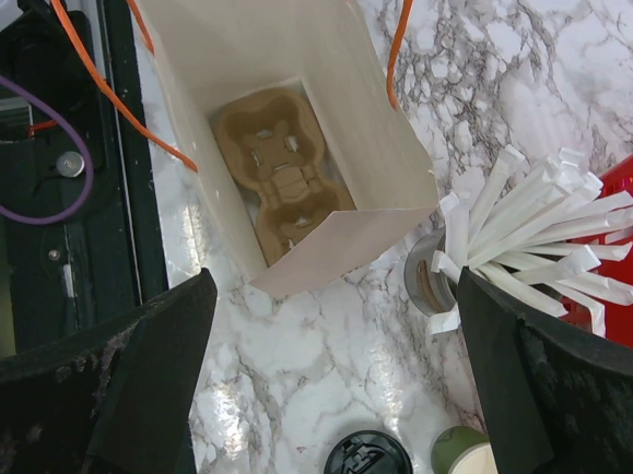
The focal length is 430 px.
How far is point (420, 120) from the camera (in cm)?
52.1
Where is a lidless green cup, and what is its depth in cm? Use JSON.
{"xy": [462, 460], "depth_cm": 35.9}
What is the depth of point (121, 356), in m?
0.089
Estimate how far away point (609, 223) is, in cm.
30.3
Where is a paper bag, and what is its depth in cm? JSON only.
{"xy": [238, 28], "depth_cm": 34.8}
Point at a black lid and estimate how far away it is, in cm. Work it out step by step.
Location: (367, 459)
Endpoints: (328, 458), (409, 458)
Span in pixels = 409 − 328 = 81 px
Real span ≈ 8.4 cm
Distance from the camera = focal length × real span / span in pixels = 430 × 8.4 / 81 = 44.6 cm
